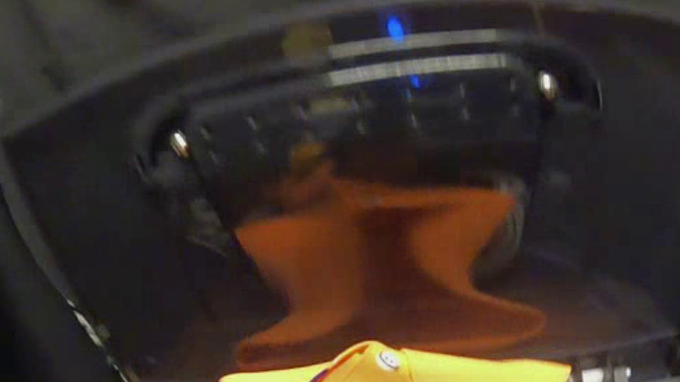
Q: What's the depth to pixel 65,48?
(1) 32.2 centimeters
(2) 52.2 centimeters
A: (2) 52.2 centimeters
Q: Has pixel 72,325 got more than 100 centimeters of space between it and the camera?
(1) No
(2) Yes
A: (1) No
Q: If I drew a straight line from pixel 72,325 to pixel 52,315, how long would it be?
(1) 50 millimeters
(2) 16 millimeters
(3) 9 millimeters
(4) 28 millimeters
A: (1) 50 millimeters
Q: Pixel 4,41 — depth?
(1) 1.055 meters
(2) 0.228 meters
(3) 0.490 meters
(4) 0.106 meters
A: (3) 0.490 meters
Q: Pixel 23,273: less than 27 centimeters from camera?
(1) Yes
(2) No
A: (2) No
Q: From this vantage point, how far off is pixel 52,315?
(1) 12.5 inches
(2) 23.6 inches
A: (2) 23.6 inches
